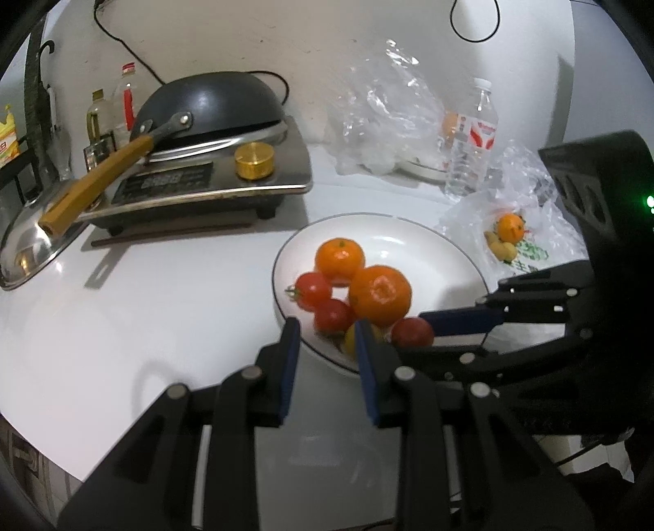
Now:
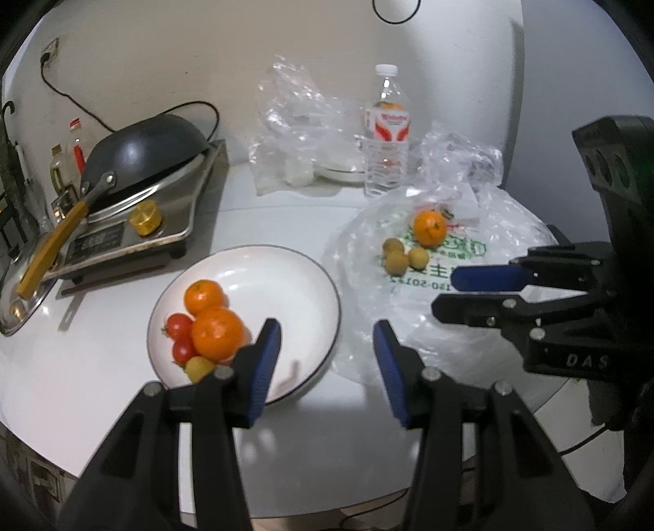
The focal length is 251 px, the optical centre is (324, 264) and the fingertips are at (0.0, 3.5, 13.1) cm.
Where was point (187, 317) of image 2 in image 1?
[322, 278]
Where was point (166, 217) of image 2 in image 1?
[279, 165]
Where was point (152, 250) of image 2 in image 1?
[250, 201]
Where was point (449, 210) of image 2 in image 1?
[522, 217]
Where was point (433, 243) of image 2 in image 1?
[515, 242]
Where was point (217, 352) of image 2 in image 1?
[385, 317]
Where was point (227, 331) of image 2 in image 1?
[397, 294]
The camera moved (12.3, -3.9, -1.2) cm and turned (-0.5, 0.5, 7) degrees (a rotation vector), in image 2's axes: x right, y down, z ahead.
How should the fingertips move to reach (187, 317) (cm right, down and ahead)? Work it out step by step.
In image 1: (322, 278)
Lens distortion: too large to triangulate
Depth ~ 20.0 cm
Right of the camera ~ -12.5 cm
Down from the camera ~ 4.8 cm
From the fingertips = (right, down, depth) - fingertips = (-12.5, 4.8, 20.0) - (0.0, 3.5, 13.1) = (-12.5, 1.3, 6.9) cm
If I closed now, would that point be between the fingertips? no
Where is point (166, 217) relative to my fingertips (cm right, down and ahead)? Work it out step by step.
In image 1: (279, 165)
Lens distortion: too large to triangulate
Depth ~ 25.0 cm
Right of the camera ~ -18.7 cm
Down from the camera ~ -5.6 cm
From the fingertips = (right, down, depth) - fingertips = (-18.7, -5.6, 25.0) - (0.0, 3.5, 13.1) = (-18.7, -9.1, 11.9) cm
If I closed now, would that point be between the fingertips? no
